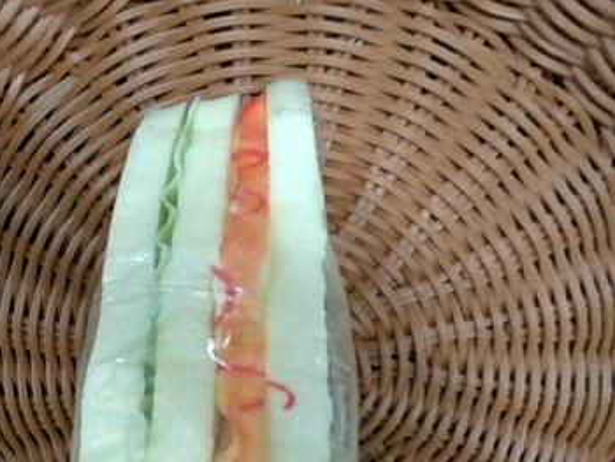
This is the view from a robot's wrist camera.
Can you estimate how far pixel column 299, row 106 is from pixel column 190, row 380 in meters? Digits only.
0.077

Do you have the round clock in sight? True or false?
False

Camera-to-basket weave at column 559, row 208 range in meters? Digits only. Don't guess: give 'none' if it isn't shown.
0.204

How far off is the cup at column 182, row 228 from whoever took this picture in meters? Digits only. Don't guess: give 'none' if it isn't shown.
none

